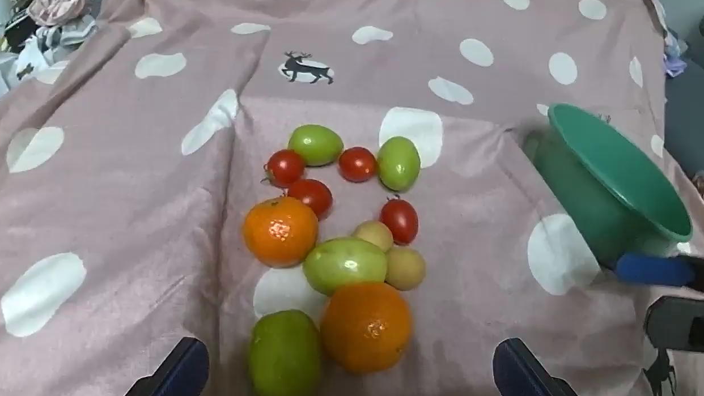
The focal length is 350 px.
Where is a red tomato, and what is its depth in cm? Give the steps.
Pixel: (355, 163)
Endpoints: (339, 167), (376, 162)
Size in pixels = √((376 − 339)² + (167 − 162)²) = 37 px
Real size ≈ 3.0 cm
Depth = focal length × real size / size in pixels = 350 × 3.0 / 37 = 28.4 cm
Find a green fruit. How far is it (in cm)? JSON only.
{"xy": [283, 354], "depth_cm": 14.5}
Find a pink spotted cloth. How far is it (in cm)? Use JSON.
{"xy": [78, 239], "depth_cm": 18.5}
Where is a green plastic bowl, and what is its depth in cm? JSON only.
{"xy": [616, 196], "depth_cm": 21.2}
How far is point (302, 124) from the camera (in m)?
0.29
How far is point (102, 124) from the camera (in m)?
0.26
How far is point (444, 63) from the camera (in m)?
0.49
